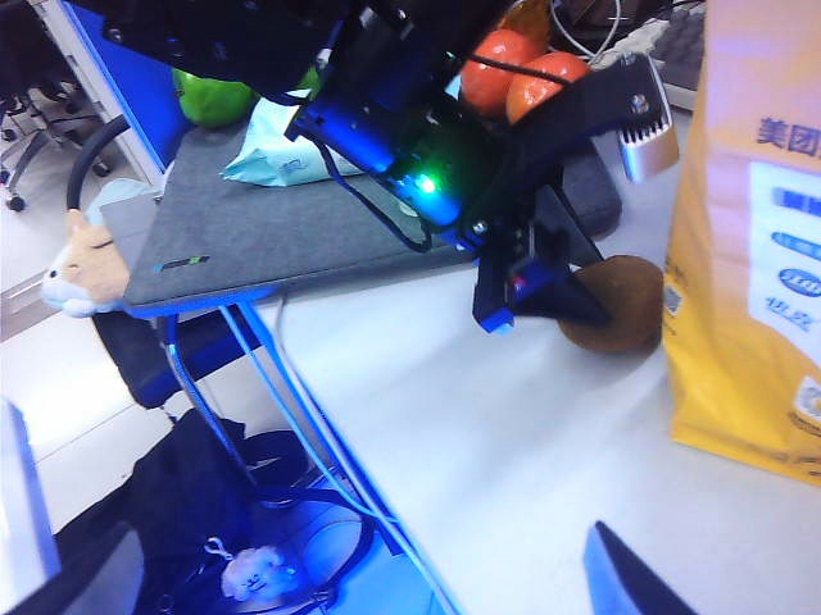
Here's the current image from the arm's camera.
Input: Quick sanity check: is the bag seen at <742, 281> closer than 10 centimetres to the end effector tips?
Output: No.
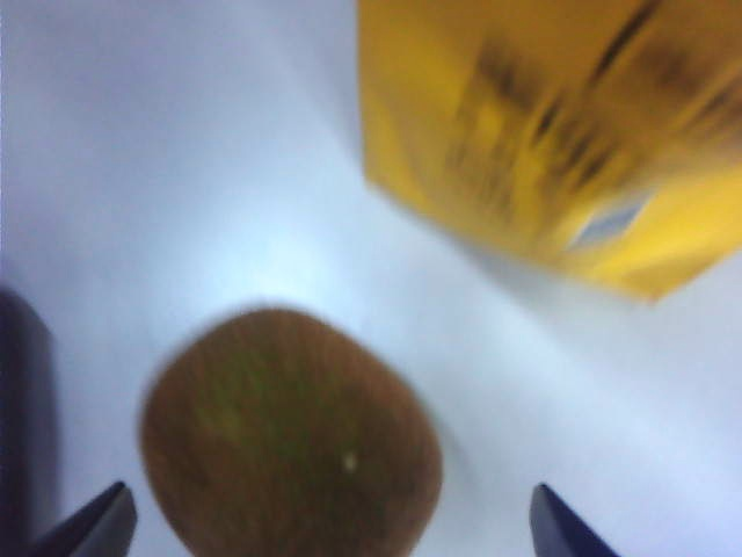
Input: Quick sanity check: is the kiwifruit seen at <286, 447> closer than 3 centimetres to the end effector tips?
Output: Yes.
